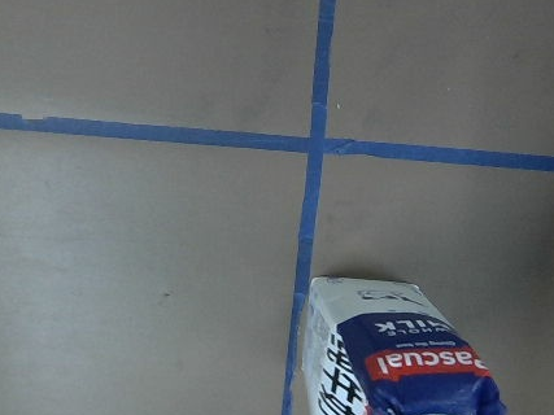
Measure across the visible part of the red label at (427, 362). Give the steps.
Actual span ≈ 5.0 cm
Edges: (366, 366), (480, 360)
Span in the image = √((480 - 366)² + (366 - 360)²) = 114 px
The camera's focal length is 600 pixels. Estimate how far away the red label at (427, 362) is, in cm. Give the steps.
Distance = focal length × actual span / span in the image = 600 × 5.0 / 114 = 26.3 cm
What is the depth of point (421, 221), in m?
0.411
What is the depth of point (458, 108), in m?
0.393
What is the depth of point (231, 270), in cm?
41.5
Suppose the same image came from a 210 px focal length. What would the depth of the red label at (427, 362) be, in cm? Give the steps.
Distance = focal length × actual span / span in the image = 210 × 5.0 / 114 = 9.2 cm
